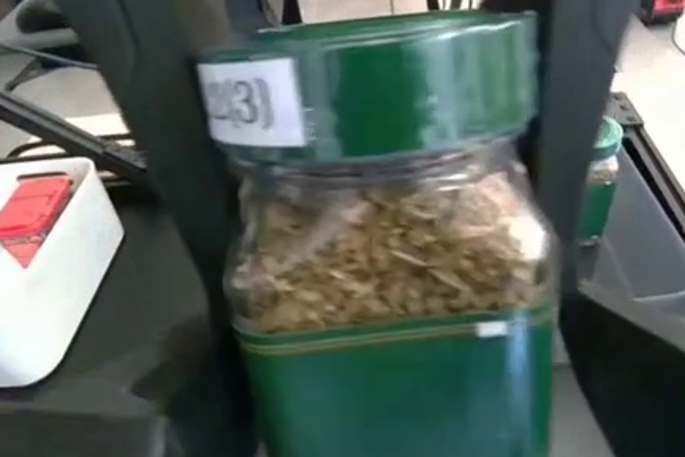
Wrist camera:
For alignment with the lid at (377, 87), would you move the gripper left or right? left
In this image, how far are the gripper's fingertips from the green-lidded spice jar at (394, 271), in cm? 4.3 cm
